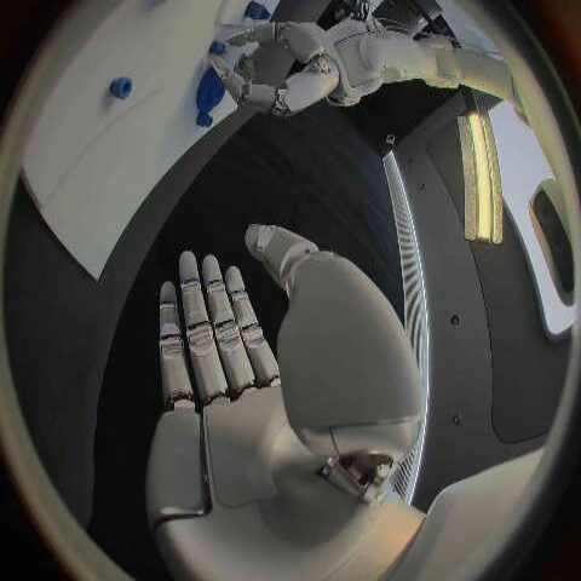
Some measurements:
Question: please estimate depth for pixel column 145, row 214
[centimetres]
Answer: 17.9

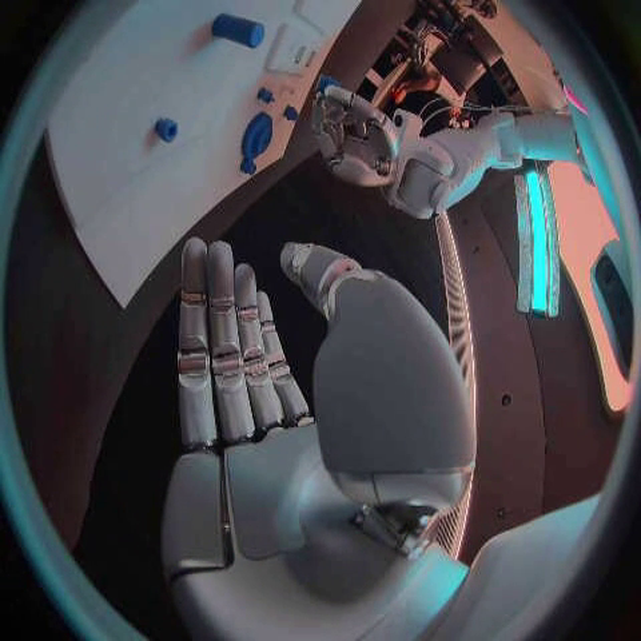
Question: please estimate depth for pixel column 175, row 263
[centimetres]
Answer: 21.5

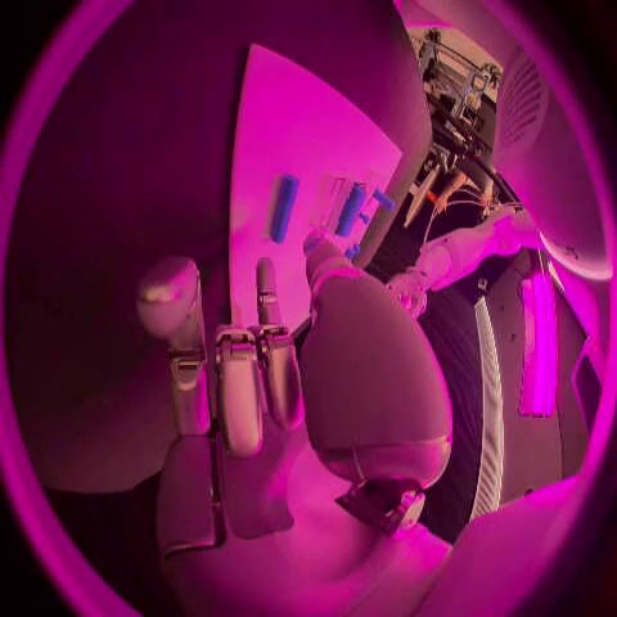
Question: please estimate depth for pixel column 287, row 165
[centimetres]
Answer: 13.0

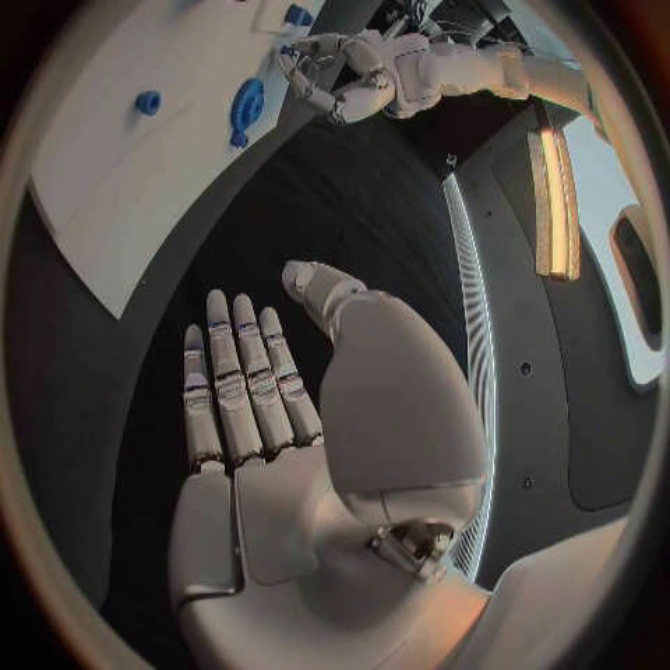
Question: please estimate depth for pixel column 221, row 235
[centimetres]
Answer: 29.4

